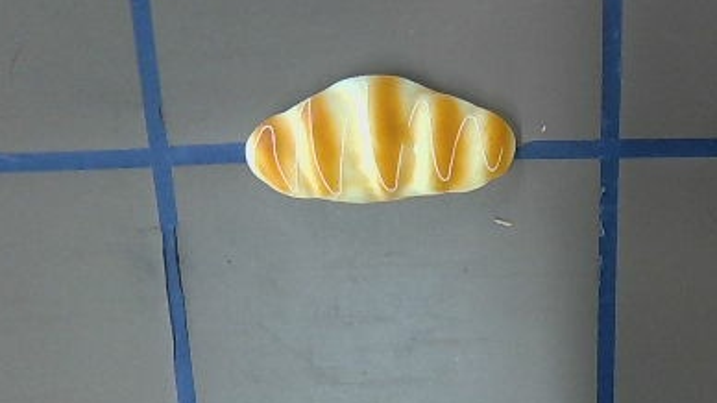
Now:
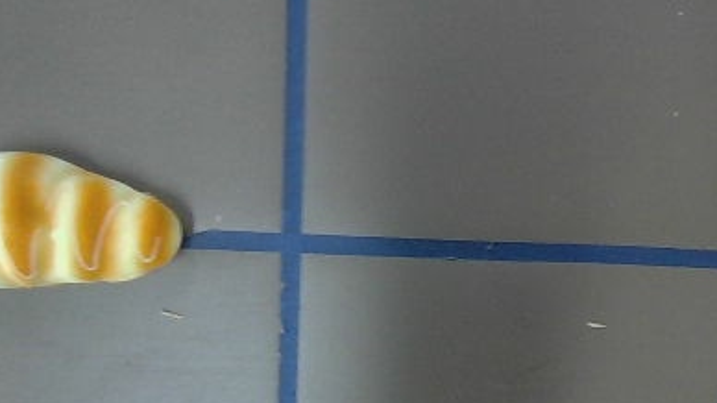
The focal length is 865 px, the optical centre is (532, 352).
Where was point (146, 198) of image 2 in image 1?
[486, 112]
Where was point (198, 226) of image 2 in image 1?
[526, 137]
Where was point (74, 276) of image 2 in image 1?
[430, 187]
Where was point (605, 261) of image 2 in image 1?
out of view
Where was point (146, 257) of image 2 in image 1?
[492, 167]
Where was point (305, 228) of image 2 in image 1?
[622, 133]
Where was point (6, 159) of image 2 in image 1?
[368, 82]
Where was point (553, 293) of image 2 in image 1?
out of view
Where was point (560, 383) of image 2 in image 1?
out of view
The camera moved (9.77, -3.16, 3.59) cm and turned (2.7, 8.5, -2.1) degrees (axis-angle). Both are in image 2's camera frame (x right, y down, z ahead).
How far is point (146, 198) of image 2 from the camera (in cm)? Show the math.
Match in image 1: (486, 112)
Lens distortion: small
Corrected for the turn = (486, 112) rotated by (-2.7, -8.5, 2.1) degrees = (365, 148)
Shift in x = 365 - 146 = 219 px
Pixels from centre = 365 - 532 = -167 px
Depth = (focal length * move right - pixels from centre * move ahead) / shift = (865 * 9.77 - (-167) * 3.59) / 219 = (8451.05 - (-599.53)) / 219 = 9050.58 / 219 = 41.3 cm
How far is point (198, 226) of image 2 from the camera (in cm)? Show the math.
Match in image 1: (526, 137)
Lens distortion: small
Corrected for the turn = (526, 137) rotated by (-2.7, -8.5, 2.1) degrees = (405, 175)
Shift in x = 405 - 198 = 207 px
Pixels from centre = 405 - 532 = -127 px
Depth = (focal length * move right - pixels from centre * move ahead) / shift = (865 * 9.77 - (-127) * 3.59) / 207 = (8451.05 - (-455.93)) / 207 = 8906.98 / 207 = 43.0 cm
